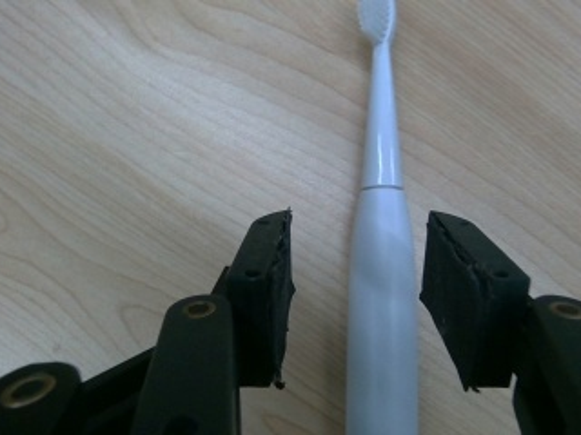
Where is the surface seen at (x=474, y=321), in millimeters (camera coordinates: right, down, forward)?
(35, 20, 71)

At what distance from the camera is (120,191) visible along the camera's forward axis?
16.0cm

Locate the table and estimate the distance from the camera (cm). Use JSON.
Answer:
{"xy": [106, 136], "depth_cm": 16.2}

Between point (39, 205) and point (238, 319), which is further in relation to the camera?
point (39, 205)

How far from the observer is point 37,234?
6.26 inches

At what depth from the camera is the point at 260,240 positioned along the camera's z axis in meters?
0.087

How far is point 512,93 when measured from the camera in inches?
6.25

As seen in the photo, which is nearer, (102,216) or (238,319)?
(238,319)

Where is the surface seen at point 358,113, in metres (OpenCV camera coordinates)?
(0.028, -0.043, 0.160)

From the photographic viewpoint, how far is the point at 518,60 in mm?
160

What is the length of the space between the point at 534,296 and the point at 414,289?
0.054 m

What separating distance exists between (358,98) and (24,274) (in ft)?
0.479

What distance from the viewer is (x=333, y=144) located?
159 millimetres

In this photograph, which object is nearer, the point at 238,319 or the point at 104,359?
the point at 238,319

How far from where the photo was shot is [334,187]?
6.19 inches

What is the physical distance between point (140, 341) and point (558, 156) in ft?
0.601

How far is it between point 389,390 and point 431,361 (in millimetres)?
29

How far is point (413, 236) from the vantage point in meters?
0.144
